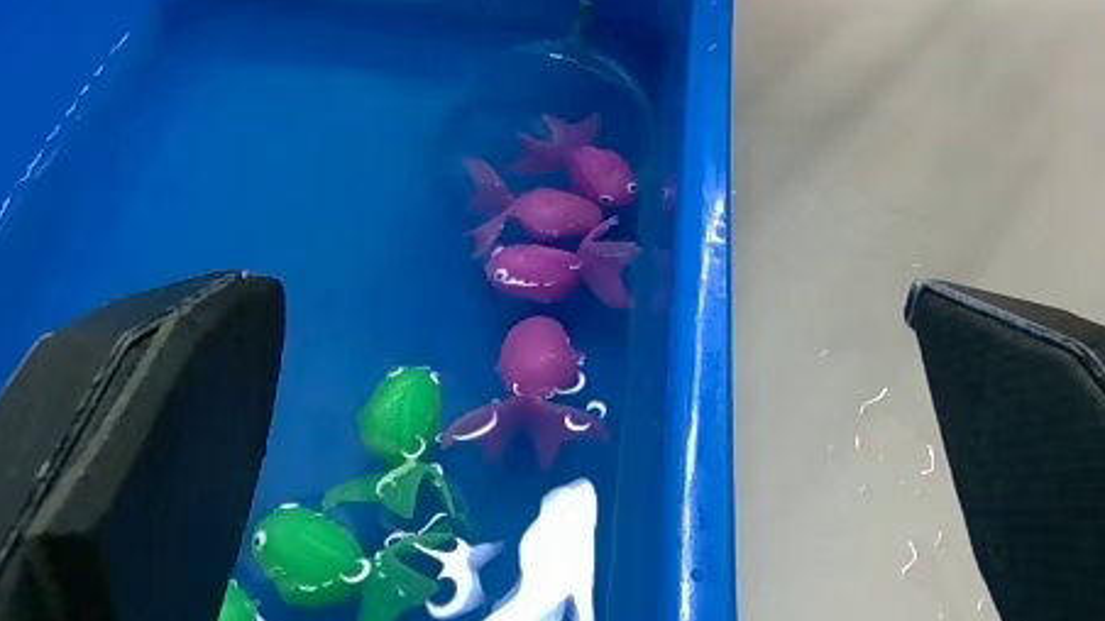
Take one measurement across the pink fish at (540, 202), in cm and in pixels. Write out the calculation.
Physical size ≈ 3.1 cm
Edge pixels: (476, 207), (588, 199)
Apparent size = sqrt((588 - 476)^2 + (207 - 199)^2) = 112 px
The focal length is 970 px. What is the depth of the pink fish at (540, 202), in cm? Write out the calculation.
Distance from the camera = focal length * physical size / apparent size = 970 * 3.1 / 112 = 26.8 cm
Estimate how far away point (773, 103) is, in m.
0.335
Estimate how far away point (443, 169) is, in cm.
27.0
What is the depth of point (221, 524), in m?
0.080
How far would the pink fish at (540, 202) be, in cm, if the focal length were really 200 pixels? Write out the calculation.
Distance from the camera = focal length * physical size / apparent size = 200 * 3.1 / 112 = 5.5 cm
